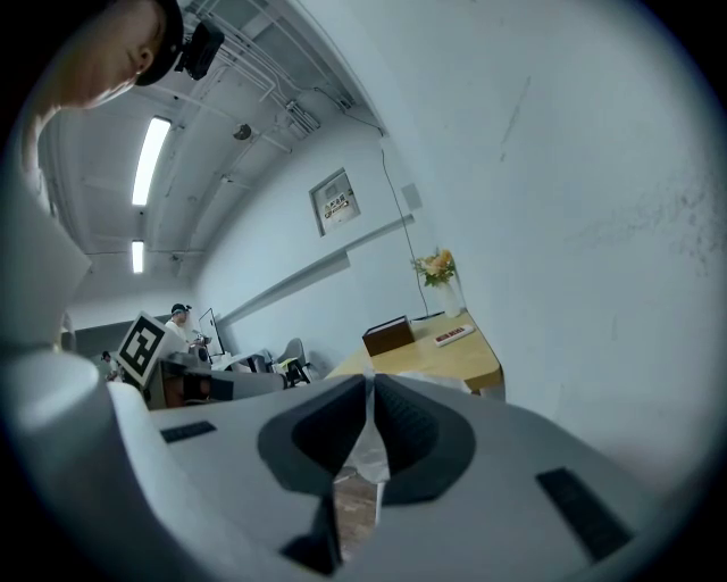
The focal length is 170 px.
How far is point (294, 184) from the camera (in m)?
1.721
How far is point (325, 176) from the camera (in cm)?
154.6
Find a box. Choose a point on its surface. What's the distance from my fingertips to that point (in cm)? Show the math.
Where the fingertips would meet: pixel (357, 369), depth ≈ 10.7 cm
Box: pixel (391, 335), depth ≈ 68.5 cm
Ahead = object depth - fingertip depth = 68.5 - 10.7 = 57.8 cm
Right of the fingertips ≈ 10.3 cm
Down from the fingertips ≈ 13.9 cm
Straight-line distance = sqrt(ahead^2 + right^2 + down^2) = sqrt(57.8^2 + 10.3^2 + 13.9^2) = 60.3 cm
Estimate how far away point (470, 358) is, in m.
0.374
